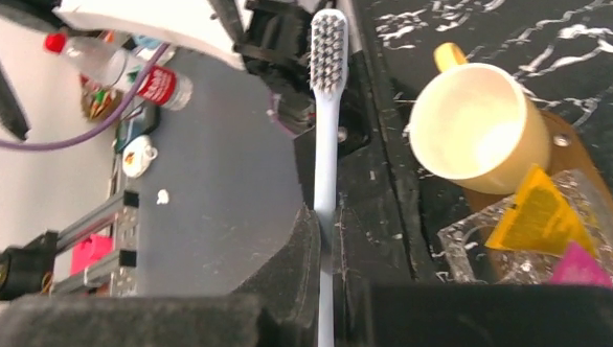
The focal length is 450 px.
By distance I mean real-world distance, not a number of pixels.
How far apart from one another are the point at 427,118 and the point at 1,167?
233.4cm

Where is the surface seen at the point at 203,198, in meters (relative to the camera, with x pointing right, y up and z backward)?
(-0.155, -0.037, -0.704)

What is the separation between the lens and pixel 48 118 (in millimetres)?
2431

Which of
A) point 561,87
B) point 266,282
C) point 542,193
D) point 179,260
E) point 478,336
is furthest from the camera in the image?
point 179,260

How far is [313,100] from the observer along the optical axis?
56.3 cm

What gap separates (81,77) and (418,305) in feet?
9.74

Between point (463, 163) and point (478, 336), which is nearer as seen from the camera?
point (478, 336)

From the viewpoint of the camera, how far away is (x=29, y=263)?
3.075ft

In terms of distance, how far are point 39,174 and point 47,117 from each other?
34.5cm

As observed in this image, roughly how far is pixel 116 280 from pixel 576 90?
740mm

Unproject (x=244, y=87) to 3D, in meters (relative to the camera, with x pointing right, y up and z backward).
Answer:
(-0.094, 0.134, -0.704)

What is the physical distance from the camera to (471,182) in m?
0.29

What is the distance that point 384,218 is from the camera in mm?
476

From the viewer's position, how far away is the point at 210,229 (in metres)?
0.67

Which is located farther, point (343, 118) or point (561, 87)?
point (343, 118)

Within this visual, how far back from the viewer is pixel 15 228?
2109mm

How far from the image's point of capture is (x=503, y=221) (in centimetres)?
21.6
